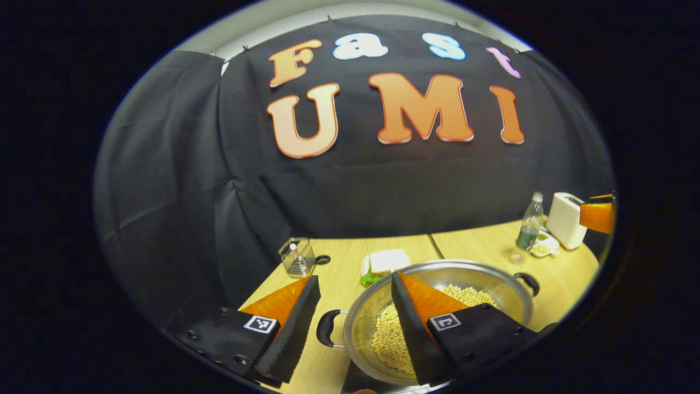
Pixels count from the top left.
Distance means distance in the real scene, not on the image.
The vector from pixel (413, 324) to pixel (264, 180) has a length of 77.9 cm.
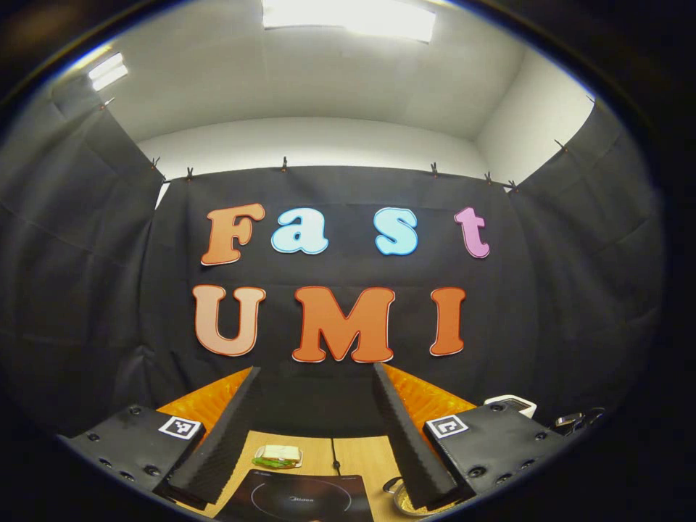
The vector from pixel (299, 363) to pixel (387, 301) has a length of 38.2 cm.
